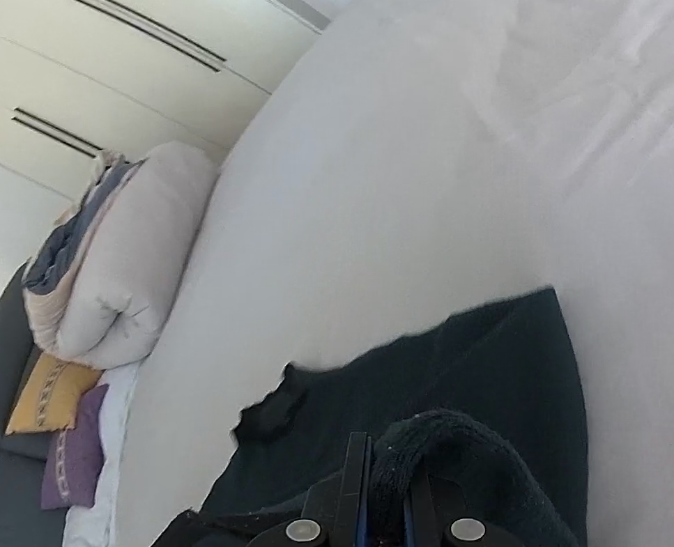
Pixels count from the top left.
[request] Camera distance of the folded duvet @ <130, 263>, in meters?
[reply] The depth is 1.002m.
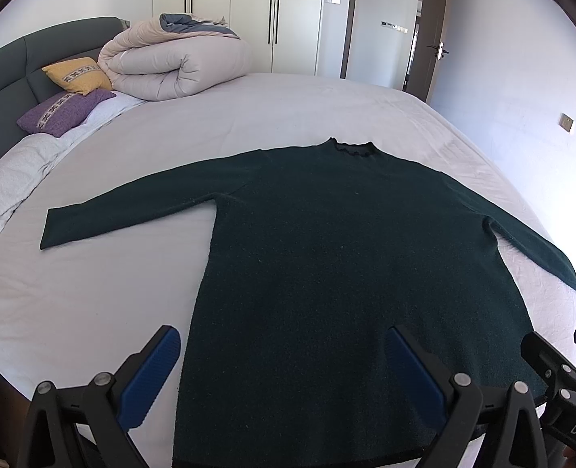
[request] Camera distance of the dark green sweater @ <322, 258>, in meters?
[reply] The depth is 0.276m.
